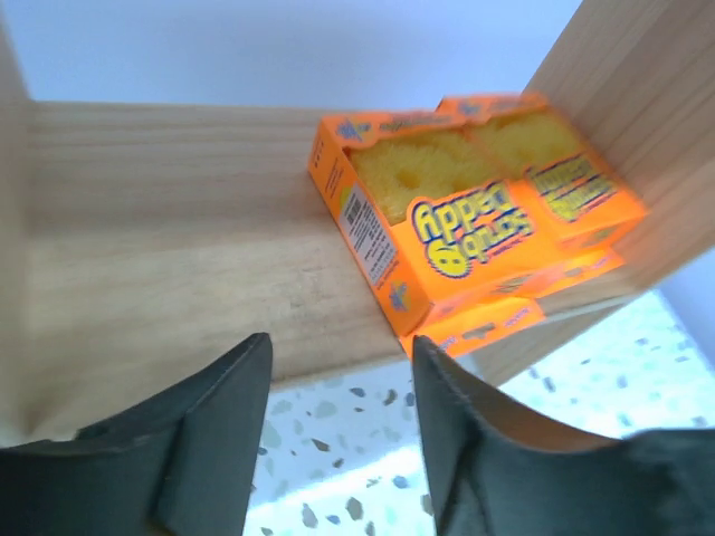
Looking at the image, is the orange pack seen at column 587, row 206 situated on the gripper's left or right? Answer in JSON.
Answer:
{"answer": "right"}
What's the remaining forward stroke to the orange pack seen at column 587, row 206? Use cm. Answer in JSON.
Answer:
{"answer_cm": 14.3}
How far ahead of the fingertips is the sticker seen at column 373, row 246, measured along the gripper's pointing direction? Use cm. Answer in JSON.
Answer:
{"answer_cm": 8.8}
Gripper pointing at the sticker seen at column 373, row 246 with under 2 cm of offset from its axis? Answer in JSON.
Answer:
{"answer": false}
